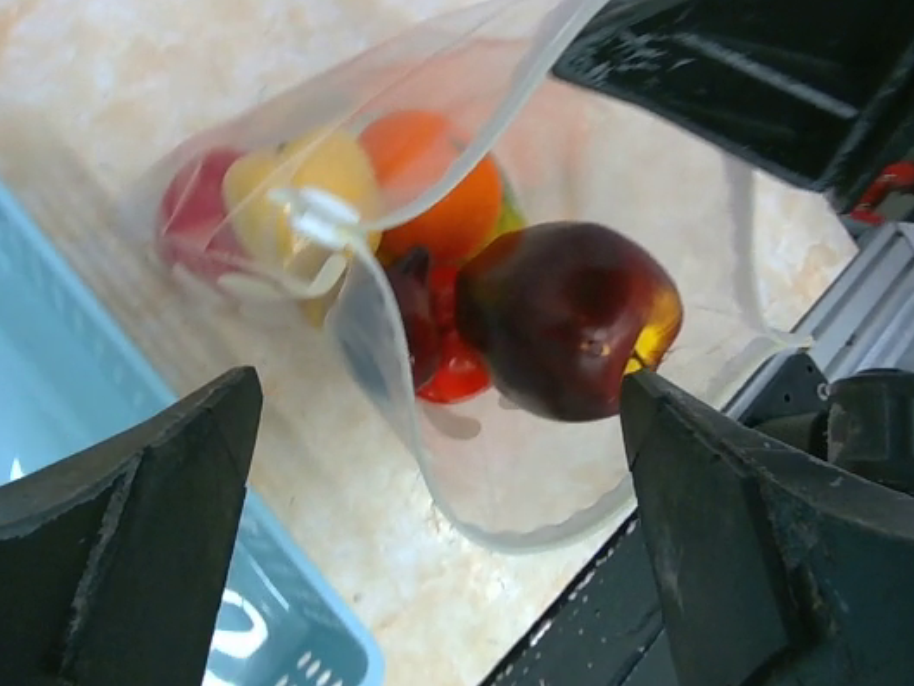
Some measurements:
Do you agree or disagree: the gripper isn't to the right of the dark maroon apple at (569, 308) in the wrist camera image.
agree
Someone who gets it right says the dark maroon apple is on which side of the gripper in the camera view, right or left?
right
